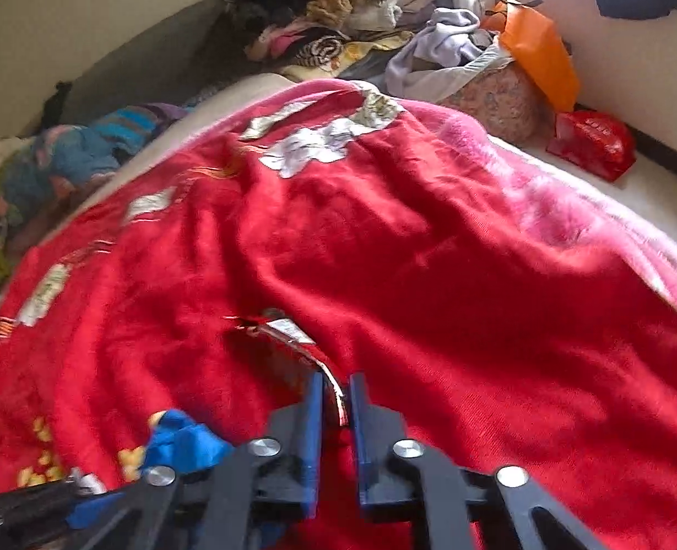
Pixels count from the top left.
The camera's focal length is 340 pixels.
Is it pixel column 329, row 216 or the orange bag seen at column 536, row 53 that's closer to the camera?
Pixel column 329, row 216
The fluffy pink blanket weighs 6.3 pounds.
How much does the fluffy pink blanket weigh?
6.3 pounds
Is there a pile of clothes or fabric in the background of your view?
Yes, there is a messy pile of clothes and fabric at the back.
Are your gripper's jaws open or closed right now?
Nearly closed
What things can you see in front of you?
I can see a red cloth, a fluffy pink blanket, a pile of clothes, an orange bag, a shiny red packet and my gripper's dark jaws.
What's the distance from my viewpoint to pixel column 243, row 316, in inches?
7.1 inches
Please determine whether pixel column 466, row 480 is closer to the camera than pixel column 66, row 263.
Yes
Find the depth of the spot seen at column 283, row 345. In inches, please.
5.5 inches
